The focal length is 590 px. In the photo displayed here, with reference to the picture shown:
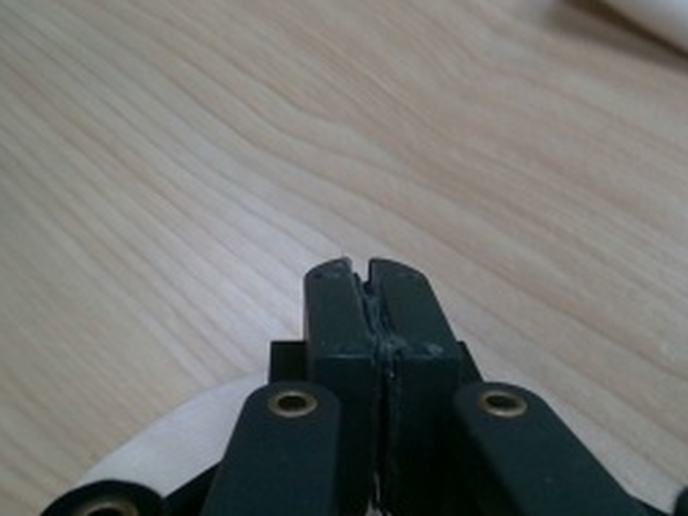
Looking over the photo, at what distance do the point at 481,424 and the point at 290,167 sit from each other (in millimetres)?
110

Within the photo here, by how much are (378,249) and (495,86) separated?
0.224 ft

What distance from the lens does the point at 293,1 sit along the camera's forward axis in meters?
0.21

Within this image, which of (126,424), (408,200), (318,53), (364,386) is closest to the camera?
(364,386)

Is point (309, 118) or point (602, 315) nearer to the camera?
point (602, 315)

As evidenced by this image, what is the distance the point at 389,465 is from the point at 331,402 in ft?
0.05

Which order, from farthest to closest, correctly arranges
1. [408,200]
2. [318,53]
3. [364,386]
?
[318,53] → [408,200] → [364,386]

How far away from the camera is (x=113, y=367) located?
0.437 feet

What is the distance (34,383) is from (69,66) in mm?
111

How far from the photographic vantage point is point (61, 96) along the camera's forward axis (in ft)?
0.60

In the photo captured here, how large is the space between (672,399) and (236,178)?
0.12 m

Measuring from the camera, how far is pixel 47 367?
5.24 inches

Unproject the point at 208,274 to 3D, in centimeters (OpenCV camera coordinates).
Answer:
(-3.4, 0.4, 14.6)

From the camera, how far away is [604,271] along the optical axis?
0.475 feet

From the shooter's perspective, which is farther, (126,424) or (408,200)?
(408,200)

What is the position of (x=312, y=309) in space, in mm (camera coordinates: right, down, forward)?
(-5, 8, 87)

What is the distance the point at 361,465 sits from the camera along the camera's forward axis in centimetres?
7.8

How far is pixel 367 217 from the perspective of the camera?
155 mm

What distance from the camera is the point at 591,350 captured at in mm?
133

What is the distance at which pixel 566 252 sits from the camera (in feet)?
0.48

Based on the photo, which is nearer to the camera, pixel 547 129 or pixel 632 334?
pixel 632 334

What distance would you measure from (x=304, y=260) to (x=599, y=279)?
0.07 metres

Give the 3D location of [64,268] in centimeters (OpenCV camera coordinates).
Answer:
(-7.2, 0.3, 14.8)
